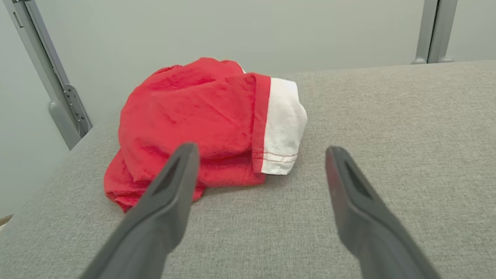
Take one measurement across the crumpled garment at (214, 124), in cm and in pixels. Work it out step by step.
True size: about 16.8 cm
Edge pixels: (118, 149), (301, 103)
Size in the image = sqrt((301 - 118)^2 + (149 - 103)^2) = 189 px
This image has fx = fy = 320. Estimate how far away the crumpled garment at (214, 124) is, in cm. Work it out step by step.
Depth = focal length * true size / size in the image = 320 * 16.8 / 189 = 28.4 cm
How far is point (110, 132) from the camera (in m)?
0.41
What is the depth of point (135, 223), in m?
0.07
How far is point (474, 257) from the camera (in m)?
0.20
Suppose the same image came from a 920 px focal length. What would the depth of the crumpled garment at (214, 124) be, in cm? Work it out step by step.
Depth = focal length * true size / size in the image = 920 * 16.8 / 189 = 81.8 cm
